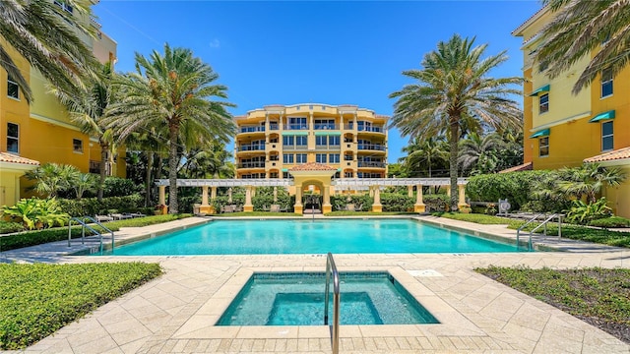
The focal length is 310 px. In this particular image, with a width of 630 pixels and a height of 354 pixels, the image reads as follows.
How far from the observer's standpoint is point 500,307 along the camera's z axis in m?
4.84

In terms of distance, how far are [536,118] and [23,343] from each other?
27.6 metres

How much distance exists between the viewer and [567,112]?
766 inches

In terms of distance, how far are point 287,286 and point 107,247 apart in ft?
25.5

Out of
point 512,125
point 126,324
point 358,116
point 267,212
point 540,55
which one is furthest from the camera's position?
point 358,116

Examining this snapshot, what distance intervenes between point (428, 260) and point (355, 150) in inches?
1563

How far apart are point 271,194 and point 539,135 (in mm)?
21467

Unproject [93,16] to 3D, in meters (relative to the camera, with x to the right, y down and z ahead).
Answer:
(-7.29, -5.29, 10.20)

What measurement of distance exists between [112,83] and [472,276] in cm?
2113

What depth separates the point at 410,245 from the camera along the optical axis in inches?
493

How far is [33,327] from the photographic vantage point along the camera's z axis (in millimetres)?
3799

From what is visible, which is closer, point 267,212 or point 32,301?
point 32,301

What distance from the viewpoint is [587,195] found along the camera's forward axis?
52.2 ft

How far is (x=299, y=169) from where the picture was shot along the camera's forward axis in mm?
25984

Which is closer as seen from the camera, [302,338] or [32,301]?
[302,338]

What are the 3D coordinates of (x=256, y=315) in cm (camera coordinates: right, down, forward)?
(-98, 231, 518)

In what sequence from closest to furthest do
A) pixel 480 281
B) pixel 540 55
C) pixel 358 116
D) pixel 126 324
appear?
pixel 126 324 < pixel 480 281 < pixel 540 55 < pixel 358 116

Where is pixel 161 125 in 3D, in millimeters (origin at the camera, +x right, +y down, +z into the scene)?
(-11260, -3802, 22828)

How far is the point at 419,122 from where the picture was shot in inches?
892

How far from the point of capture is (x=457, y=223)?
17234 millimetres

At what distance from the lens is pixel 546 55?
37.0 ft

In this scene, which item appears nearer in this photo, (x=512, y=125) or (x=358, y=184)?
(x=512, y=125)

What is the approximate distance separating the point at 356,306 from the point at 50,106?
22995mm
